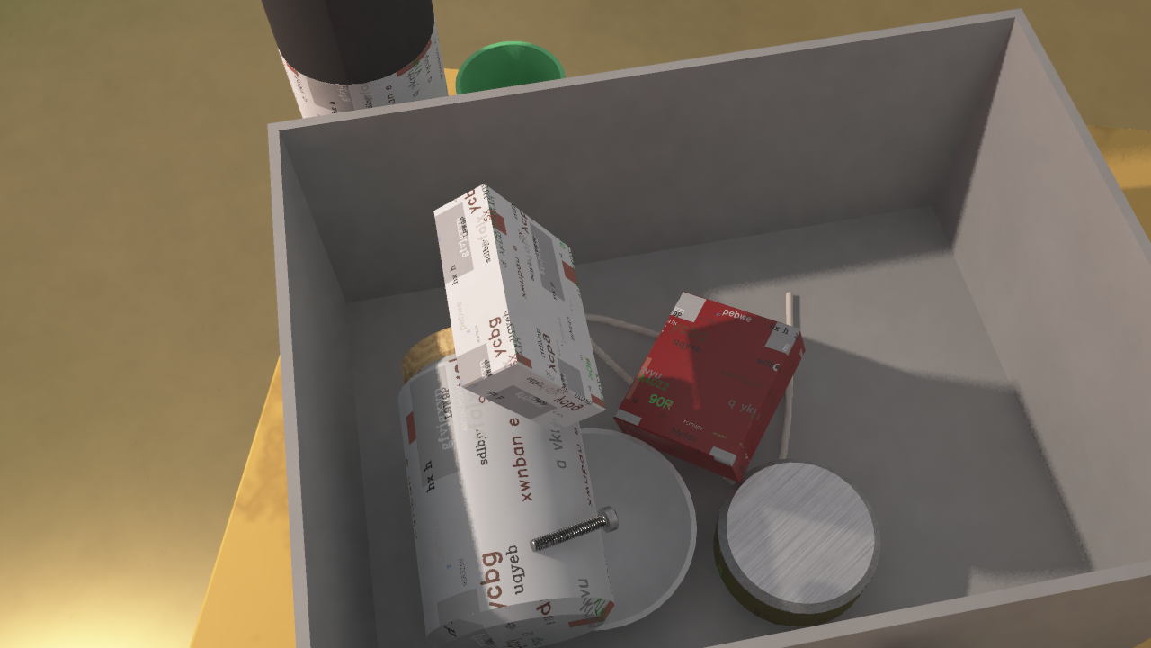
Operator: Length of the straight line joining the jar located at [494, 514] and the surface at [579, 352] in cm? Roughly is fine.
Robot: 8 centimeters.
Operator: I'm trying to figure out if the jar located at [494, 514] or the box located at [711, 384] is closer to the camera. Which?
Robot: The jar.
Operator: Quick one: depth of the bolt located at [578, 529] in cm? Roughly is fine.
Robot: 49 centimeters.
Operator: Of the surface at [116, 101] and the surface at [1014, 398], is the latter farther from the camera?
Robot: No.
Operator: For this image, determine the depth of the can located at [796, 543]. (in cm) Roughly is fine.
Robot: 56 centimeters.
